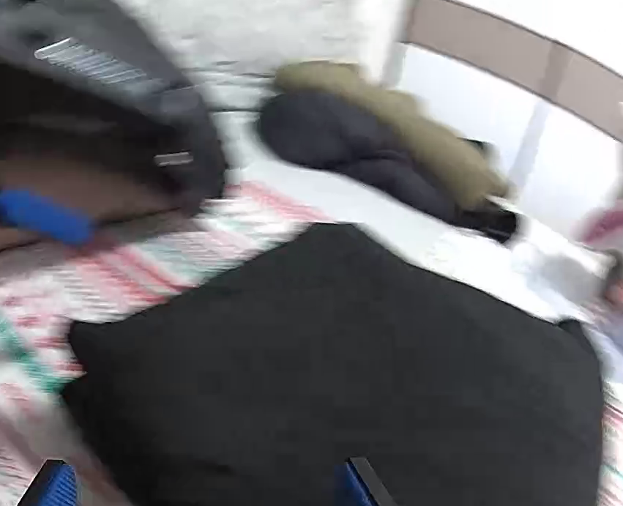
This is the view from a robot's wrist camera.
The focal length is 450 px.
quick check: point (474, 42) or point (243, 123) closer to cam? Return JSON.
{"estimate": "point (243, 123)"}
Estimate the distance from the camera to point (557, 183). In inches, please. Return JSON.
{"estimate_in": 69.0}
What's the depth of point (449, 184) in this frame? In inches, please. Return JSON.
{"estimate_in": 31.2}
What's the camera depth reading for point (509, 275)? In inches, please. Return JSON.
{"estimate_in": 26.6}
Compute the depth of point (47, 291) in camera coordinates. In inches, please. Return JSON.
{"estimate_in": 11.4}
